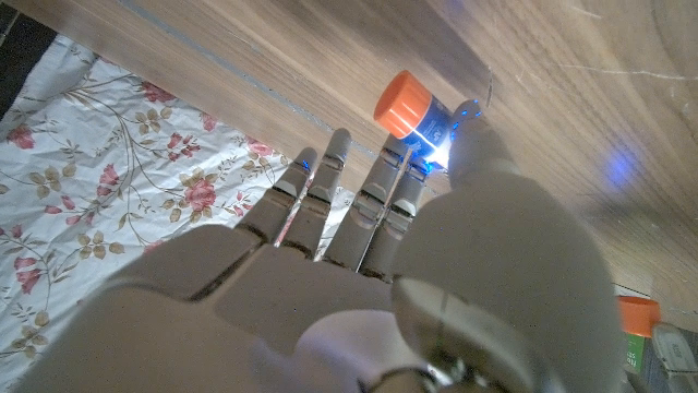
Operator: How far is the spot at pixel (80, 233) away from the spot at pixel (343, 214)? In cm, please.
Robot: ~48.8 centimeters
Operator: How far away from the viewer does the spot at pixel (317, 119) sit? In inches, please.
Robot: ~12.4 inches
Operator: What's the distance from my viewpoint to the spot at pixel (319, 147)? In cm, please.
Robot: ~41.3 centimeters
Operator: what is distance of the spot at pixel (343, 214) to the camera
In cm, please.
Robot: ~61.2 centimeters
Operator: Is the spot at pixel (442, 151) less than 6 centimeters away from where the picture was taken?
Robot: no
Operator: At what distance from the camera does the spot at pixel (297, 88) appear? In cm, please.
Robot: ~26.7 centimeters
